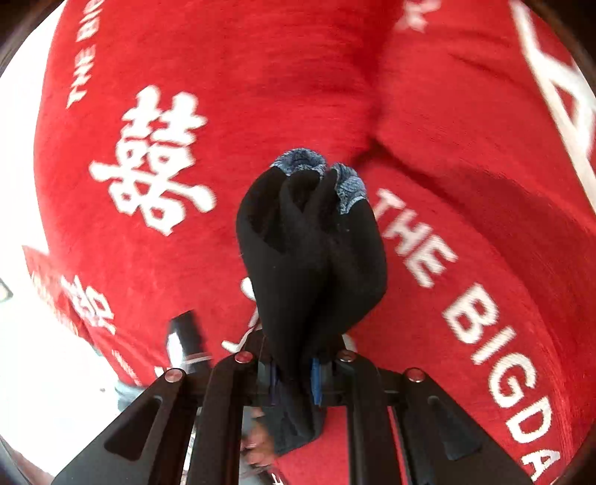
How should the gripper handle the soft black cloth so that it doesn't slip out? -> Keep the jaws closed firmly on the bunched fabric while lifting it slowly.
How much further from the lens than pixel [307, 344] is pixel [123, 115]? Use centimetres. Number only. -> 12.6
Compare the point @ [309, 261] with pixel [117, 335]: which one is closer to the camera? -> point @ [309, 261]
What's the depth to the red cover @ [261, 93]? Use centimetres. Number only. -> 20.3
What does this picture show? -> A black gripper holds a bunched-up black cloth with a grey-blue patterned edge above red fabric printed with white lettering and characters.
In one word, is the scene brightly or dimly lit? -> Brightly
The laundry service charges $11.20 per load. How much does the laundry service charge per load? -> $11.20 per load
